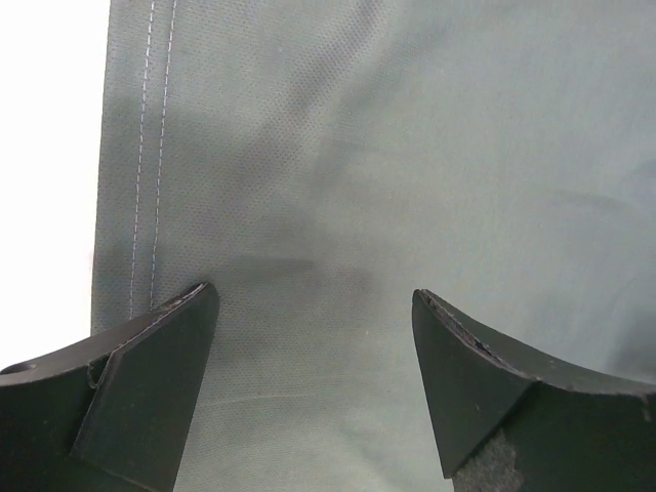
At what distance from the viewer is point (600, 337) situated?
10.30 inches

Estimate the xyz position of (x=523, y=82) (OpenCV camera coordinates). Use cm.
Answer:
(9.4, -8.0, 19.0)

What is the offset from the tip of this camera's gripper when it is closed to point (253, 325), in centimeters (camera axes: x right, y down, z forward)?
(-2.4, 1.3, 1.4)

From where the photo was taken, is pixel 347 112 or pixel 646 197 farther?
pixel 646 197

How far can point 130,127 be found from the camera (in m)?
0.131

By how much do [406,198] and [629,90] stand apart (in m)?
0.153

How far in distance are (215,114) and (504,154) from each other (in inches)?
5.40

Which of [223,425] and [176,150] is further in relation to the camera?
[223,425]

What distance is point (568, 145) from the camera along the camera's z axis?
0.692 ft

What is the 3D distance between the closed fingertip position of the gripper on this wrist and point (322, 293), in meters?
0.024

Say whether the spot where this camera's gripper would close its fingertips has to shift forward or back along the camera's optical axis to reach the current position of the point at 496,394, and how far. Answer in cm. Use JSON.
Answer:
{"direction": "back", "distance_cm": 7.5}

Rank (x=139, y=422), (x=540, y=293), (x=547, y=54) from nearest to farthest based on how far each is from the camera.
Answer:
(x=139, y=422)
(x=547, y=54)
(x=540, y=293)

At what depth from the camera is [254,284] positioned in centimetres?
16.0

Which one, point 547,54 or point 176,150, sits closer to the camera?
point 176,150

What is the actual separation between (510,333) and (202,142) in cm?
19.1

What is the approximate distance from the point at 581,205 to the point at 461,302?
0.093 metres

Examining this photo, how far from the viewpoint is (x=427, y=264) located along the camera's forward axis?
7.55 inches

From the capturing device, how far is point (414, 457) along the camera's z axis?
218mm

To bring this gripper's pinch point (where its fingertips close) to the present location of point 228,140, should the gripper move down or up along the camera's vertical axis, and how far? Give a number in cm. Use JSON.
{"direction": "up", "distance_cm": 5.6}

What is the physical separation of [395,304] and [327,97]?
97 millimetres

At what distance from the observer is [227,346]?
0.161 m

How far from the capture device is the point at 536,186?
0.209 metres

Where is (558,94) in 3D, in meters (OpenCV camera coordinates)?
(0.117, -0.078, 0.200)

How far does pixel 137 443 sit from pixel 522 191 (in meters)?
0.198

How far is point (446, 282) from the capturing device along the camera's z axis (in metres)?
0.199

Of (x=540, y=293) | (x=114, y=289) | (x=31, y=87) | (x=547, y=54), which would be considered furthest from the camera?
(x=540, y=293)

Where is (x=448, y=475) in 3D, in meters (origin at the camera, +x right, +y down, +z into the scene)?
(0.032, 0.059, 0.105)
